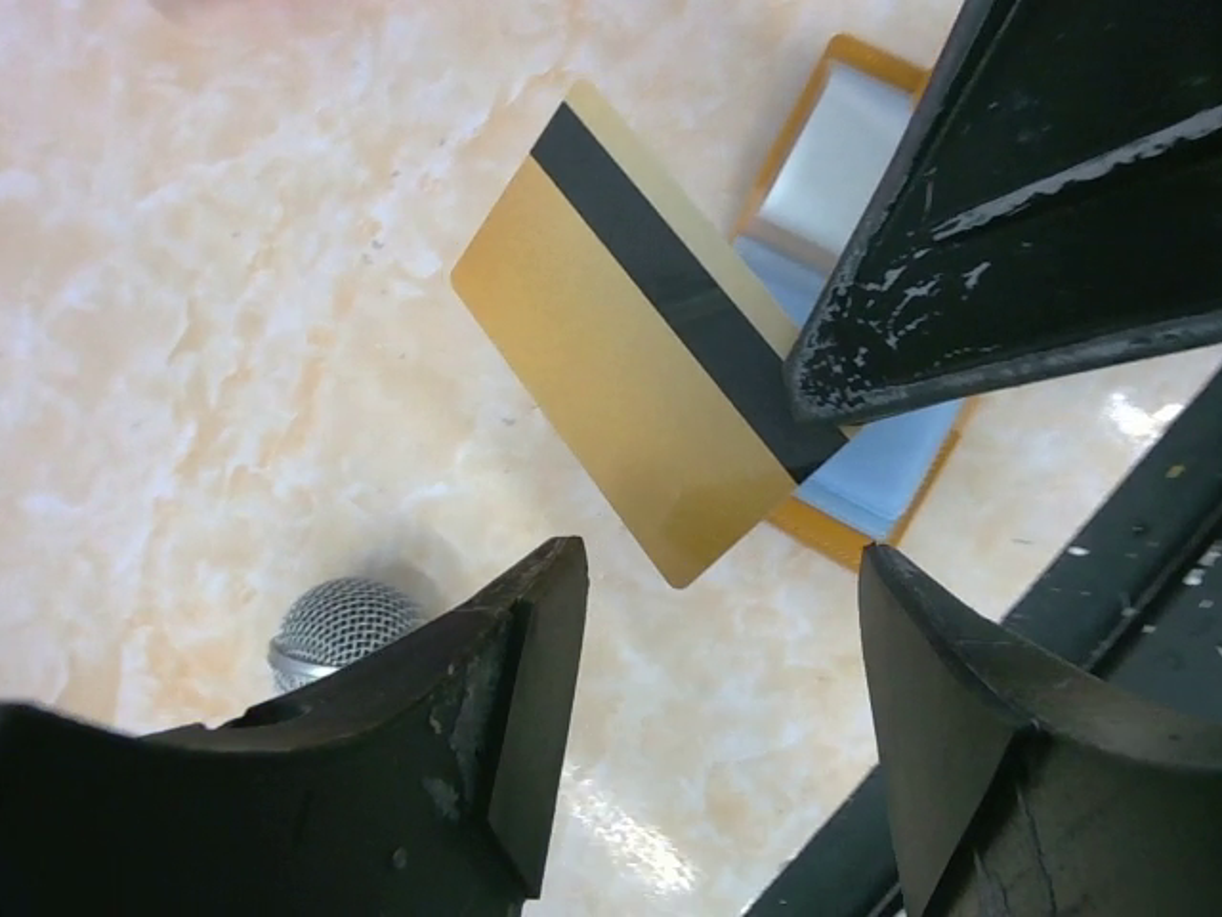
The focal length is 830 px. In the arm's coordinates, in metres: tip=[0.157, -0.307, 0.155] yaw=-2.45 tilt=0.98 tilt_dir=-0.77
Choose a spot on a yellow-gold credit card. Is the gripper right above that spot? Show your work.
Yellow-gold credit card: pixel (632, 319)
Spot straight below the gripper: (718, 565)
Error right in the image ≈ -0.016 m
Error up in the image ≈ 0.045 m
Image right, in the arm's axes = (cos(yaw), sin(yaw)) = (cos(-2.45), sin(-2.45)) = (-0.770, -0.638)
Image up, in the arm's axes = (-sin(yaw), cos(yaw)) = (0.638, -0.770)
Move = error right × image right + error up × image up = -0.016 × (-0.770, -0.638) + 0.045 × (0.638, -0.770) = (0.041, -0.024) m
Target = tip + move = (0.157, -0.307) + (0.041, -0.024) = (0.198, -0.331) m
Length of the move = √(0.041² + (-0.024)²) = 0.048 m
Lined up (within 0.02 m)? 0.048 ≥ 0.02, so no
